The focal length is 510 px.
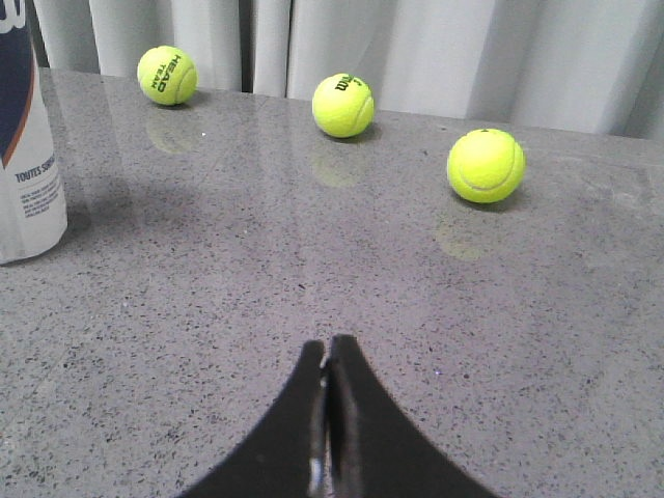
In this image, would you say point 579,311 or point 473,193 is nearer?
point 579,311

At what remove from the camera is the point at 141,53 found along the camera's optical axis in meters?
0.692

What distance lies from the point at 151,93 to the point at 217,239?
27.6 centimetres

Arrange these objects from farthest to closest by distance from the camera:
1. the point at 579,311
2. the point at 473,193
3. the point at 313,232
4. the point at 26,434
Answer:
the point at 473,193 > the point at 313,232 > the point at 579,311 > the point at 26,434

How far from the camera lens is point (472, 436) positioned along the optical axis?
0.902 ft

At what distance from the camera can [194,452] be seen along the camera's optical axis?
0.843 ft

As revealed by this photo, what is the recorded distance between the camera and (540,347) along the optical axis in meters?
0.332

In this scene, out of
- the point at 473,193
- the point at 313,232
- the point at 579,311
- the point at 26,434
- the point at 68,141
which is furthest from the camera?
the point at 68,141

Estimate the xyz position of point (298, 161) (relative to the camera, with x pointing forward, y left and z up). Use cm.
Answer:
(52.5, 3.1, 7.8)

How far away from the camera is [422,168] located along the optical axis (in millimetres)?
530

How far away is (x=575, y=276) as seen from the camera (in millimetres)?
396

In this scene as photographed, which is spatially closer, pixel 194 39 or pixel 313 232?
pixel 313 232

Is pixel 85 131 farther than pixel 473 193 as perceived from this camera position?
Yes

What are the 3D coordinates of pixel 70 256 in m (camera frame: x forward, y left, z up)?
(0.375, 0.189, -0.014)

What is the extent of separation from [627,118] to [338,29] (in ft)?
1.258

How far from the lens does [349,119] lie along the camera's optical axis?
1.795 feet

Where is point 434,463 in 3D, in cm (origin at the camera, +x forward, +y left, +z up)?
(6.8, -1.4, -3.0)

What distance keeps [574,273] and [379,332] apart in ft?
0.572

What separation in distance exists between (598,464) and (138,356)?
259 mm

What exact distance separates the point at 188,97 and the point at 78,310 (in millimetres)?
355

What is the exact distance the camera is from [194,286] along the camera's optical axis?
1.174 ft

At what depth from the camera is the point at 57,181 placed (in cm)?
36.9

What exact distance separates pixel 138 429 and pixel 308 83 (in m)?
0.493
